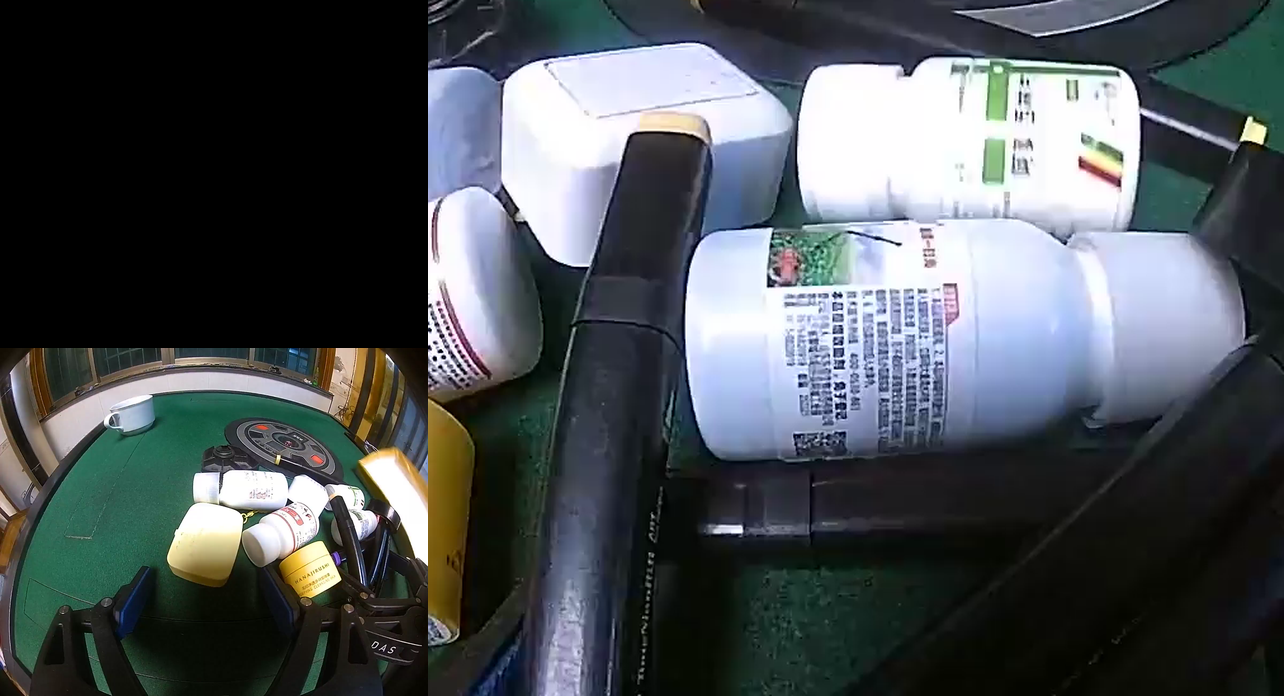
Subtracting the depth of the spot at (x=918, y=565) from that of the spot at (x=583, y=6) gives 9.4 cm.
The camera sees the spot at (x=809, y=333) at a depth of 10.1 cm.
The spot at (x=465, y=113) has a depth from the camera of 14.0 cm.
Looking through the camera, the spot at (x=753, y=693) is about 10.6 cm away.
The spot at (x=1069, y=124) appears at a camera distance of 12.1 cm.
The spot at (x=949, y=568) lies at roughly 11.3 cm from the camera.
